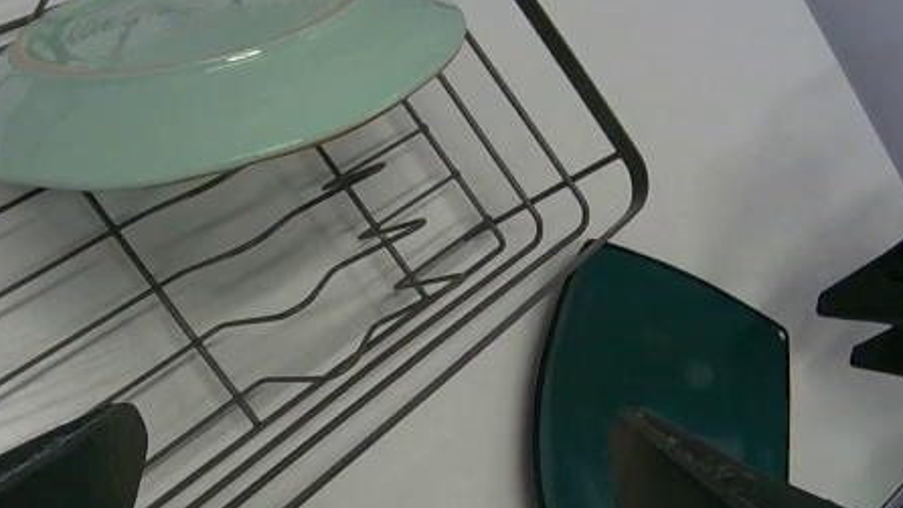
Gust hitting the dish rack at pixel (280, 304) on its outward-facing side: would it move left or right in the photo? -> right
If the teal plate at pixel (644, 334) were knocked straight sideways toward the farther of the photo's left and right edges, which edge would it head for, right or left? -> left
